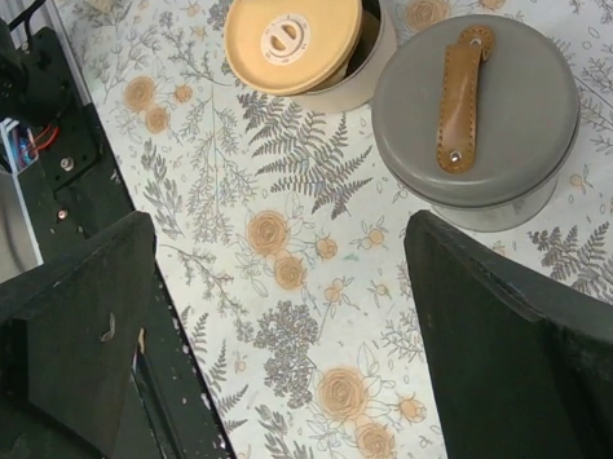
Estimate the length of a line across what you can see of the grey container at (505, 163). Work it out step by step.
True size ≈ 10.5 cm
Edges: (379, 78), (565, 156)
Size in the image = √((565 - 379)² + (156 - 78)²) = 202 px
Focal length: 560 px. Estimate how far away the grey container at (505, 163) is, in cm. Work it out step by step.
Distance from the camera = focal length × true size / size in the image = 560 × 10.5 / 202 = 29.1 cm
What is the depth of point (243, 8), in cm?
45.1
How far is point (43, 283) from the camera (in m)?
0.094
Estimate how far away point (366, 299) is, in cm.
45.3
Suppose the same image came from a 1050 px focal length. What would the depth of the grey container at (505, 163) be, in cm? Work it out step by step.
Distance from the camera = focal length × true size / size in the image = 1050 × 10.5 / 202 = 54.6 cm
